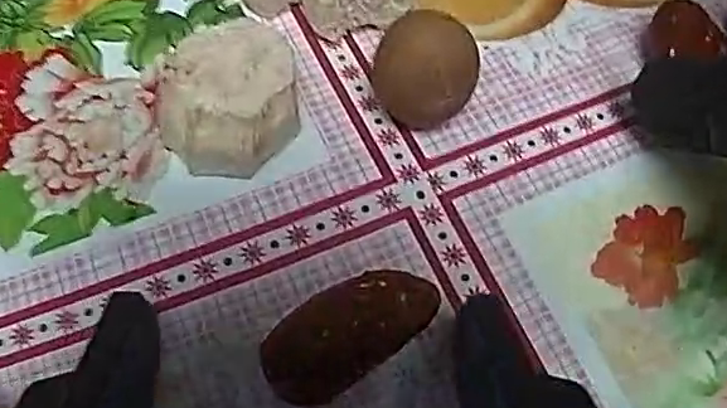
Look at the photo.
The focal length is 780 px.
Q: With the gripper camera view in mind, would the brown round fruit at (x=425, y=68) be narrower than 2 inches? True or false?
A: true
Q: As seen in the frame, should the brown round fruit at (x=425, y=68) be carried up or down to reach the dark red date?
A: down
